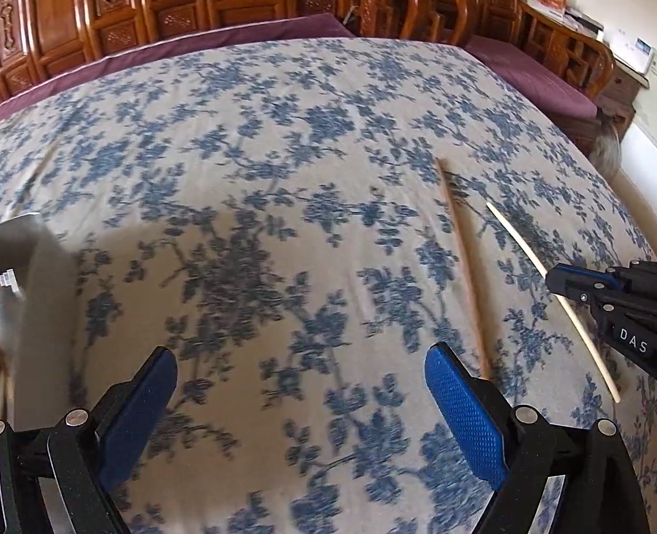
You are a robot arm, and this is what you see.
- range to the spot at pixel 258,382: 16.5 cm
- the spot at pixel 480,241 camera depth: 23.0 cm
- the spot at pixel 169,476 depth: 13.1 cm
- distance camera to the spot at pixel 153,236: 21.3 cm
- range to the spot at pixel 464,302: 20.1 cm
- camera-nearest of the spot at pixel 241,237 and the spot at pixel 253,348: The spot at pixel 253,348
